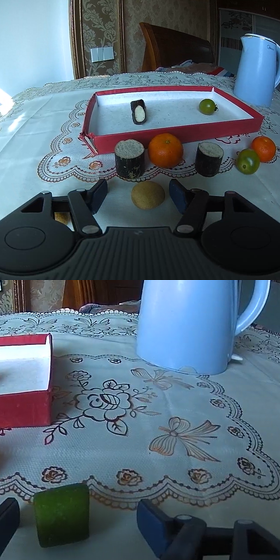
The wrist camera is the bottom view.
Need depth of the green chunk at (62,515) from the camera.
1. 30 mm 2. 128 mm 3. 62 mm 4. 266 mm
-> 2.
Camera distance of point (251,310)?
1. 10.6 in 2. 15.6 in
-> 2.
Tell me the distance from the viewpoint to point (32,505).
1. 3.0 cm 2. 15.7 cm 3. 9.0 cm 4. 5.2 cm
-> 2.
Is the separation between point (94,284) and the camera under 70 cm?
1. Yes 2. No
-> 2.
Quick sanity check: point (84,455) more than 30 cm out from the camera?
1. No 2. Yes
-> 1.
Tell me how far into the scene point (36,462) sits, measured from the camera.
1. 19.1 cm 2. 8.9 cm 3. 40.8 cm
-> 1.
